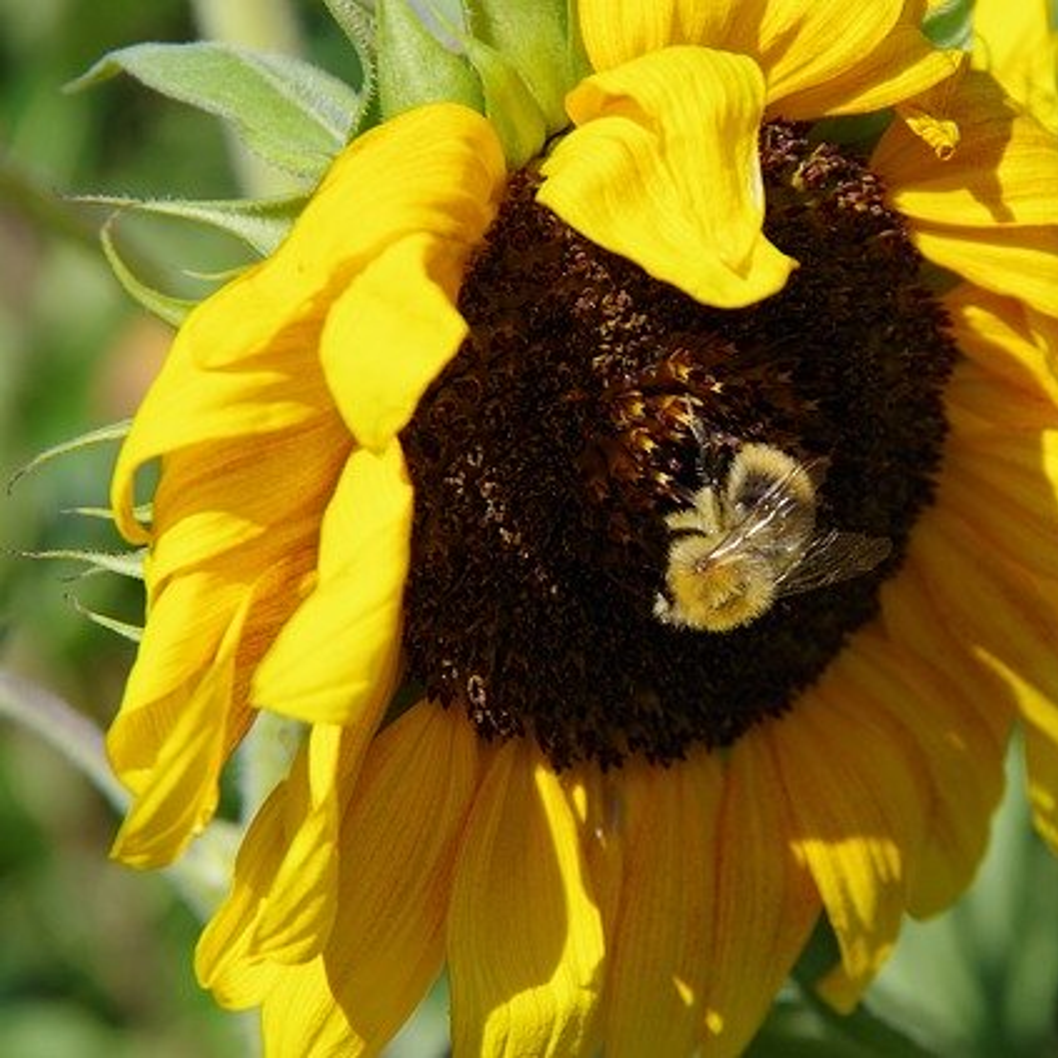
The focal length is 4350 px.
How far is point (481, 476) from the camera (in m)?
0.35
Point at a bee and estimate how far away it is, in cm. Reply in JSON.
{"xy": [756, 544], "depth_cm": 35.7}
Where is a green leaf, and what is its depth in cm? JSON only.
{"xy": [246, 96], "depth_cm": 33.8}
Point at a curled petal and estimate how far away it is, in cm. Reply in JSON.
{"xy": [346, 601], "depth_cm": 32.0}
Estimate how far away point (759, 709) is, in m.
0.38
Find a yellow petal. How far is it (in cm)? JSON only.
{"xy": [298, 286], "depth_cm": 32.0}
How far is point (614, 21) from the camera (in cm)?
33.5
